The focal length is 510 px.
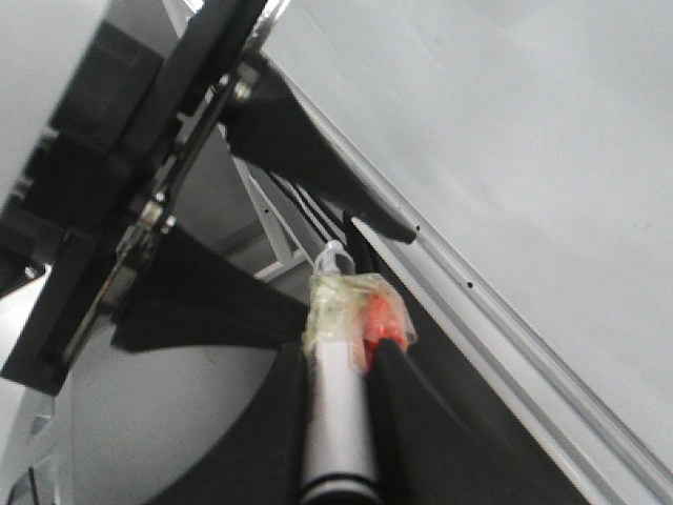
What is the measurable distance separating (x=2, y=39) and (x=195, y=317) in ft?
0.309

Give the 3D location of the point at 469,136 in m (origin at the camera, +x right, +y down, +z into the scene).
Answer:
(0.052, -0.043, 0.210)

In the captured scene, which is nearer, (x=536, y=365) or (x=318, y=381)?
(x=318, y=381)

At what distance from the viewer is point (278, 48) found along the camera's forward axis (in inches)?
15.23

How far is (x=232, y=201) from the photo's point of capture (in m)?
1.259

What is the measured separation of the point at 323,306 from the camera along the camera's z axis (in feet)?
0.439

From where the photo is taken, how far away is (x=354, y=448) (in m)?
0.087

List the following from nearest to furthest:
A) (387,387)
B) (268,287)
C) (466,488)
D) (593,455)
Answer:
(466,488) → (387,387) → (268,287) → (593,455)

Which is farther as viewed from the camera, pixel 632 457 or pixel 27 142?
pixel 632 457

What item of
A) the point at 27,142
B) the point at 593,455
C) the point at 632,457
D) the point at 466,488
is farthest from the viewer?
the point at 593,455

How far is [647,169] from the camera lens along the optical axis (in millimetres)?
141

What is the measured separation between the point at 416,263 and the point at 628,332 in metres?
0.170

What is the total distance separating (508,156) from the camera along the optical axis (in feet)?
0.632

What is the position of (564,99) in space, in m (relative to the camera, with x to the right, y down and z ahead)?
(0.066, -0.042, 0.154)

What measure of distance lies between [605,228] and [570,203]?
0.046ft

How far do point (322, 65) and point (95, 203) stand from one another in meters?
0.207

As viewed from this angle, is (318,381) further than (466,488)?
Yes

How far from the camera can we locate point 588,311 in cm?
19.8

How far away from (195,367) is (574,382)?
1185mm

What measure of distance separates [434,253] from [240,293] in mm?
151

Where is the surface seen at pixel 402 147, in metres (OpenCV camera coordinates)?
(0.033, -0.050, 0.274)

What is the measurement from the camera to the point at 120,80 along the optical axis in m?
0.139

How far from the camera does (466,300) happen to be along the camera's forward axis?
311mm
